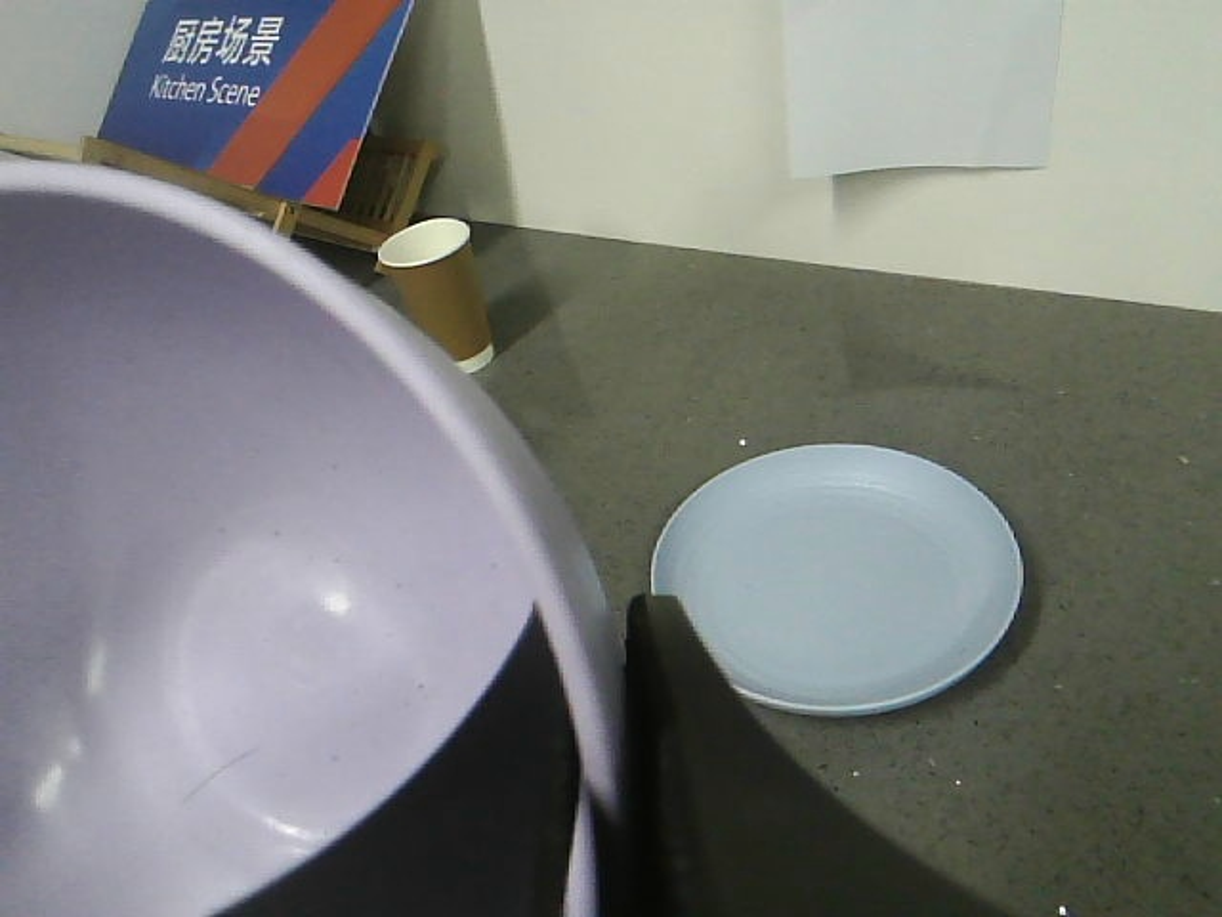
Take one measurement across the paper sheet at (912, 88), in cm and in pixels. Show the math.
Physical size ≈ 20.6 cm
Endpoints: (785, 88), (1054, 88)
Apparent size = 1054 - 785 = 269 px
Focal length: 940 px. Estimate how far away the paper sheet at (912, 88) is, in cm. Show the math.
Distance from the camera = focal length · physical size / apparent size = 940 · 20.6 / 269 = 72.0 cm
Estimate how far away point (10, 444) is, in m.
0.145
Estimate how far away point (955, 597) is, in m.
0.571
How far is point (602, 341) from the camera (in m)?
0.920
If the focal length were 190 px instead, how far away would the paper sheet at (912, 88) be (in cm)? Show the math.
Distance from the camera = focal length · physical size / apparent size = 190 · 20.6 / 269 = 14.6 cm
